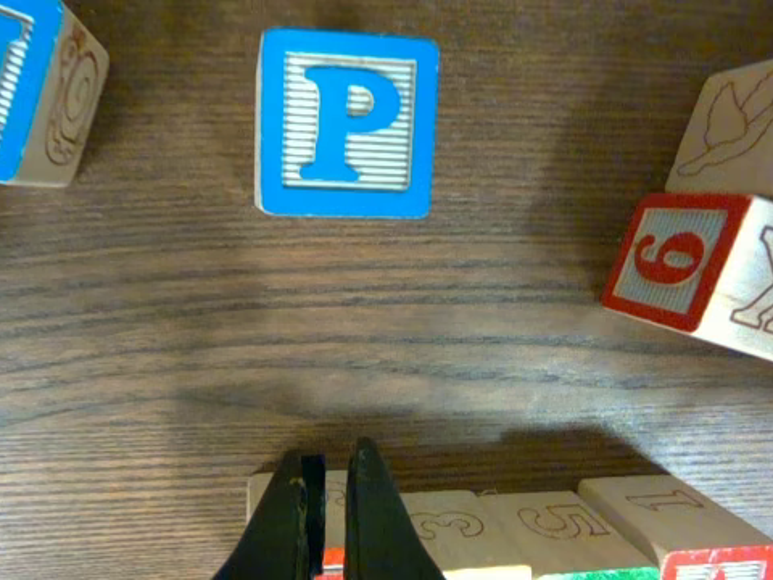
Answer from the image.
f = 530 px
(1) How far back from the lens is the cube at (722, 273)? In cm, please. A rough figure will do. Leave out the unit.
Solution: 10
(2) check: width of the block at (345, 115) < 4.9 cm? Reply YES or NO.
Solution: YES
(3) How far apart, point to point, are the block at (345, 115) and the cube at (722, 273)? In cm, please. A rough figure will do. Leave out the unit.
Solution: 8
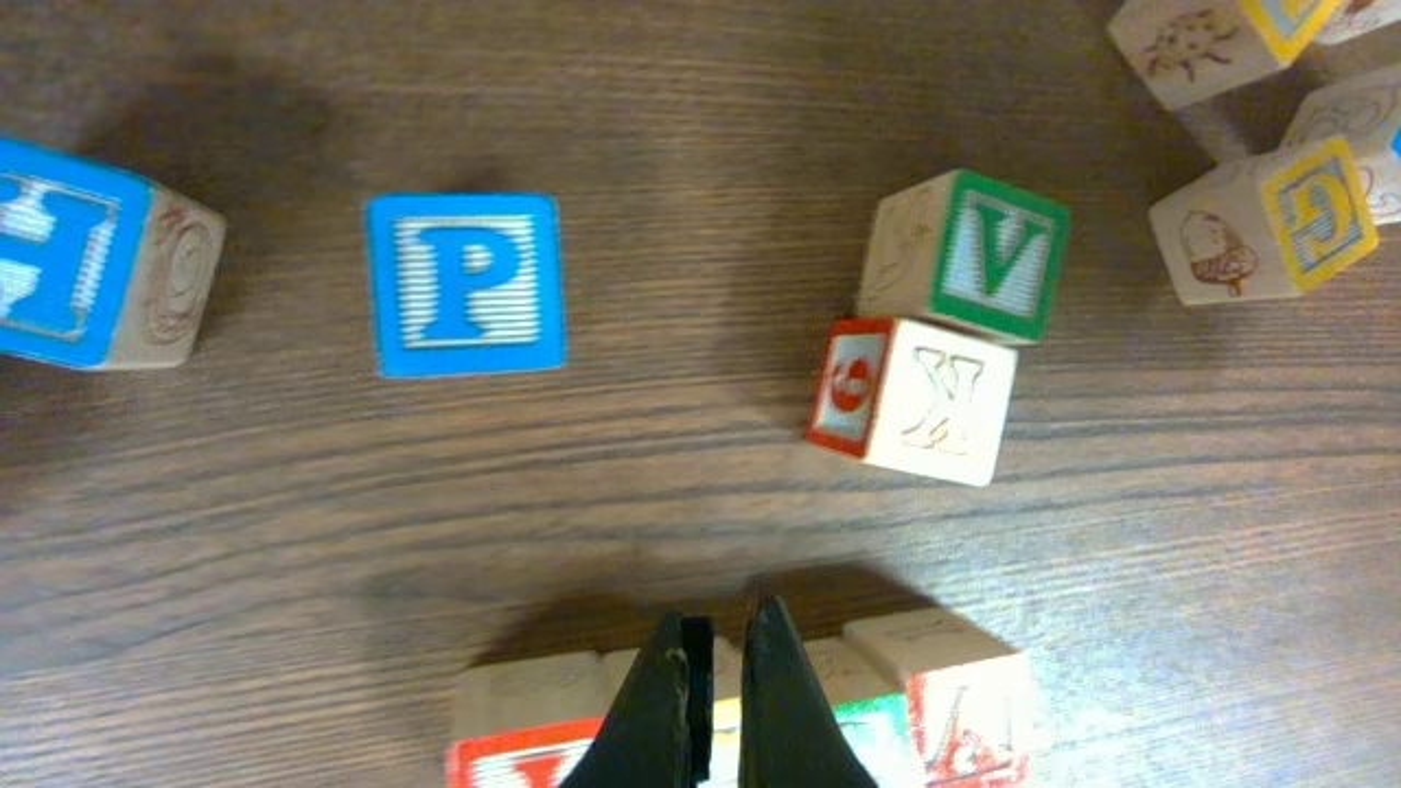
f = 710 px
(4) How far back from the lens is the block at (110, 244)? In cm, please. A rough figure will do. Leave out the unit.
Solution: 11
(5) check: width of the cube at (916, 379) < 6 cm? Reply YES or NO.
Solution: YES
(6) How far apart, point to point, are the cube at (916, 379) and the block at (110, 244)? In cm, please. A rough figure will do. Leave out the unit.
Solution: 14
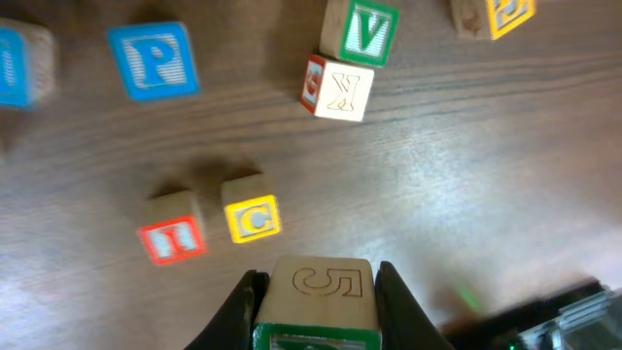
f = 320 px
(7) How far back from the lens is the cube at (337, 82)? In cm, please. A rough figure will do. Leave out the unit.
Solution: 17
(8) How far apart, point to point, are the cube at (337, 82) and the block at (152, 52)? In cm, please. A rough figure will do. Leave out the unit.
Solution: 9
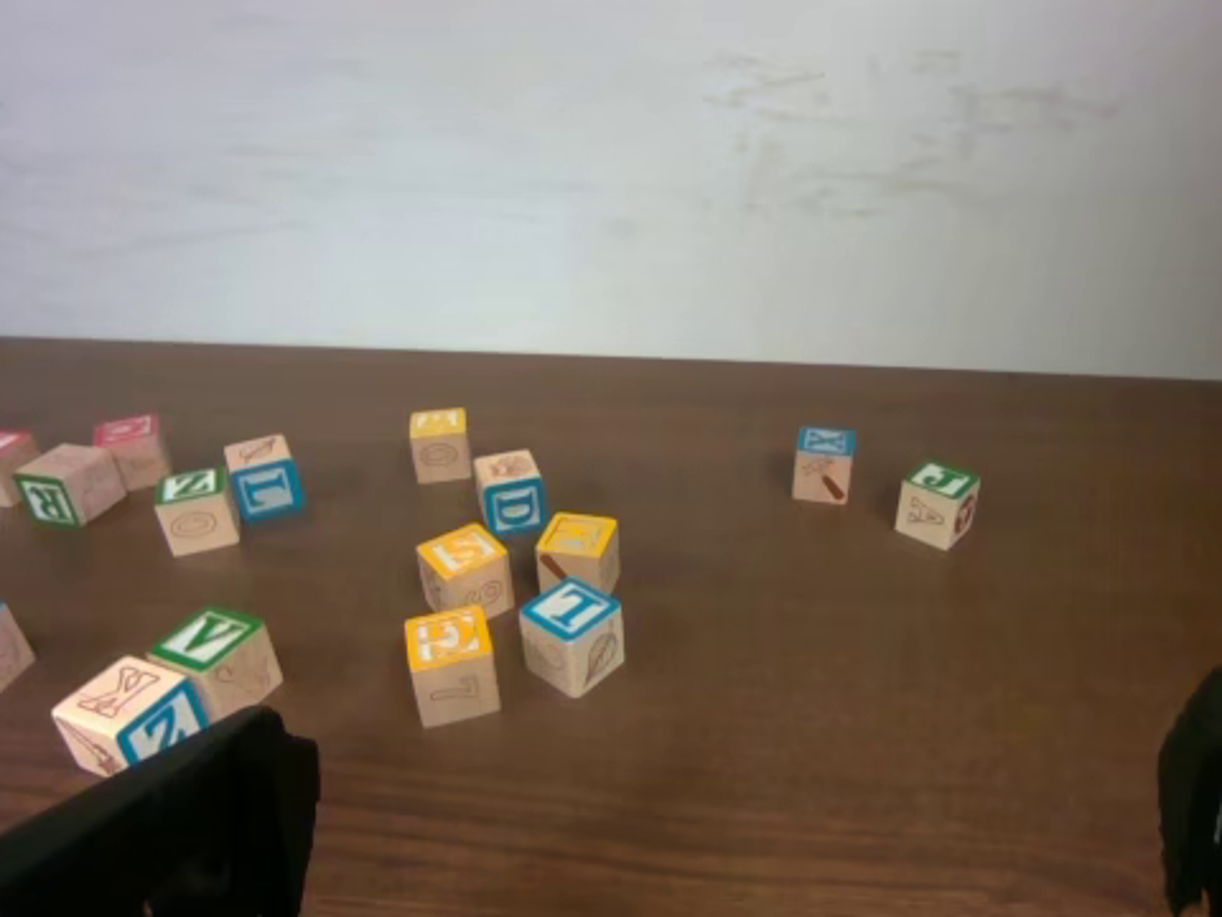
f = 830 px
(9) How far back from the lens is the cube at (451, 648)? In cm, please. A rough figure will do. Leave out the unit.
Solution: 31
(10) How far apart, point to point, are the cube at (451, 648) and the block at (576, 615)? In cm, please. A rough figure will do. Leave out the unit.
Solution: 5
